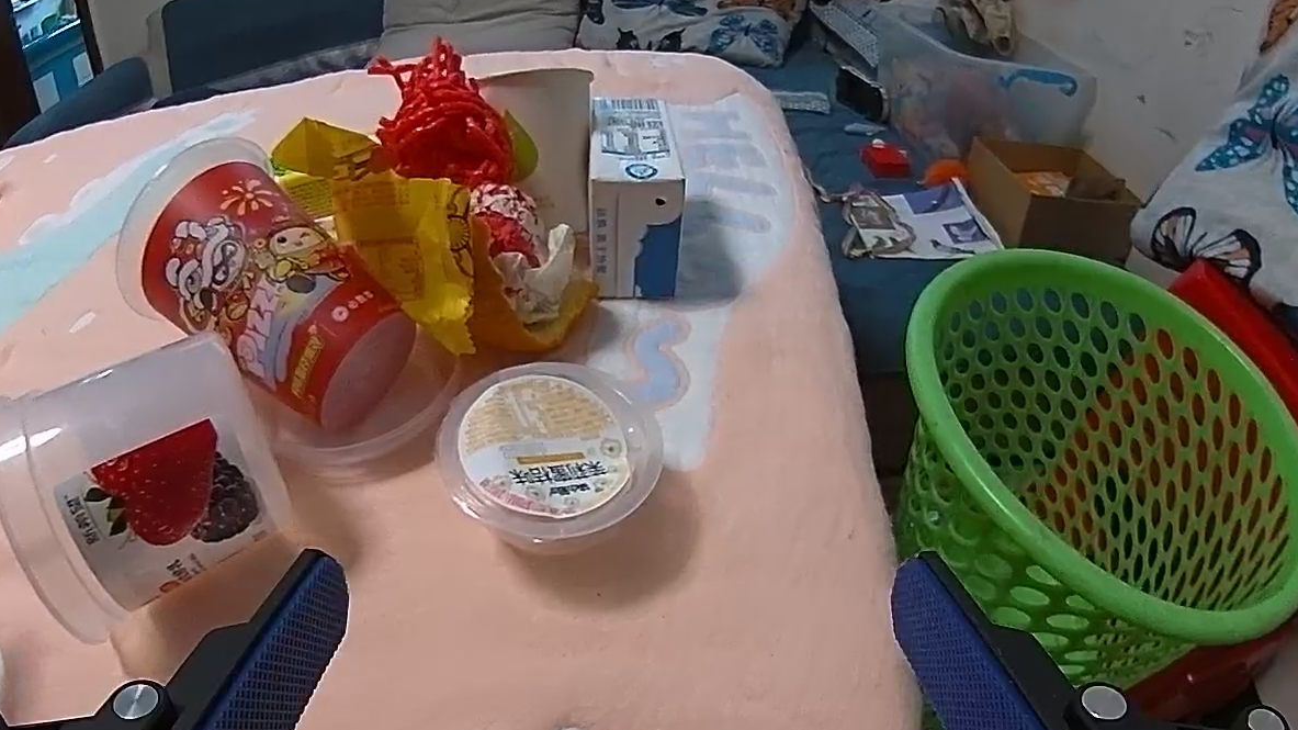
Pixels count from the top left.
**I need the green basket at (x=1108, y=471) at the lidded cup. Do I move it left or right in the picture?
Options: right | left**
left

**To get to the lidded cup, which way along the depth axis does the green basket at (x=1108, y=471) move, closer to the camera or farther from it?
Options: closer | farther**
closer

**Hey, can you tell me if the lidded cup is wider than 10cm?
Options: No | Yes**
No

